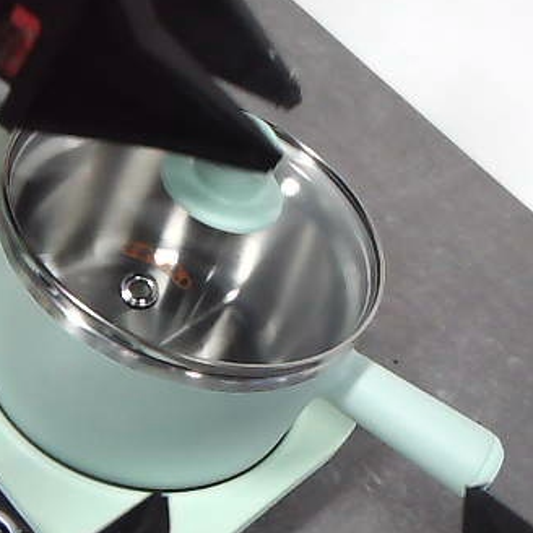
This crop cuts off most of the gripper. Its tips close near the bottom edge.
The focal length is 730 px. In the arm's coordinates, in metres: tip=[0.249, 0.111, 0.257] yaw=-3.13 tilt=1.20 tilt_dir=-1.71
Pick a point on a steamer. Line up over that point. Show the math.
Steamer: pixel (156, 389)
Spot straight below the gripper: below the picture
Error right in the picture ≈ -0.021 m
Error up in the picture ≈ 0.105 m
Picture right, in the arm's axes = (cos(yaw), sin(yaw)) = (cos(-3.13), sin(-3.13)) = (-1.000, -0.012)
Picture up, in the arm's axes = (-sin(yaw), cos(yaw)) = (0.012, -1.000)
Move = error right * picture right + error up * picture up = -0.021 * (-1.000, -0.012) + 0.105 * (0.012, -1.000) = (0.022, -0.105) m
Target = tip + move = (0.249, 0.111) + (0.022, -0.105) = (0.271, 0.006) m
Length of the move = sqrt(0.022^2 + (-0.105)^2) = 0.107 m
Lined up before moving (within 0.02 m)? 0.107 >= 0.02, so no
